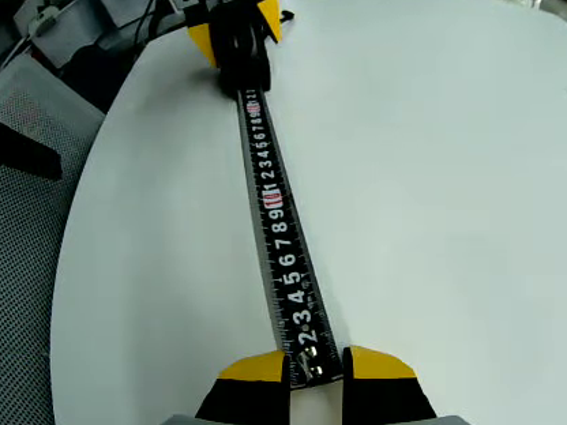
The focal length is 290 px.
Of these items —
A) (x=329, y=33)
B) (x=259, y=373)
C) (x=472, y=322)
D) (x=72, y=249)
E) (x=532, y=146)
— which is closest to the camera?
(x=259, y=373)

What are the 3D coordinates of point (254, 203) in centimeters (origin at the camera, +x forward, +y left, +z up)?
(17.6, 1.8, 0.5)

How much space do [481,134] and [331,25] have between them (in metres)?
0.259

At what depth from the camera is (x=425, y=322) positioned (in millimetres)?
123

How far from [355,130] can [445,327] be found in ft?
0.484

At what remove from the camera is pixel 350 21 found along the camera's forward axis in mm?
329

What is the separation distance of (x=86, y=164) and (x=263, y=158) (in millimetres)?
221

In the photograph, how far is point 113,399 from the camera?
0.416ft

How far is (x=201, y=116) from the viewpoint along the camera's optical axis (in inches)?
9.98

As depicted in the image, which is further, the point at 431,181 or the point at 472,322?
the point at 431,181

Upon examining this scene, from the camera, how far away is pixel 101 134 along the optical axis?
0.293 m

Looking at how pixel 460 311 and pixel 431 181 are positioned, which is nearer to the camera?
pixel 460 311

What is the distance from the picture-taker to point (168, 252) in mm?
176

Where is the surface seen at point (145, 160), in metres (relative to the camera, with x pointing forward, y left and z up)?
(0.236, 0.125, 0.046)

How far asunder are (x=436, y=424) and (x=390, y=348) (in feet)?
0.255

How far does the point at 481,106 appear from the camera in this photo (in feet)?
0.637

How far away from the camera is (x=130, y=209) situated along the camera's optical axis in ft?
0.676

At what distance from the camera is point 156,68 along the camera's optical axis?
36.6 centimetres

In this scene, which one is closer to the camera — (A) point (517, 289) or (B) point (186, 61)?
(A) point (517, 289)

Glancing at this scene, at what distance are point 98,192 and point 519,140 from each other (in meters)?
0.366

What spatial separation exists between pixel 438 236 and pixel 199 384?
6.06 inches

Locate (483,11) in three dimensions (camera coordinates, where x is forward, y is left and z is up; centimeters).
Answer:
(33.5, -35.0, 37.3)

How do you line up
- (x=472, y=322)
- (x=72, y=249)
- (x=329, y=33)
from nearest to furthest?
(x=472, y=322) → (x=72, y=249) → (x=329, y=33)
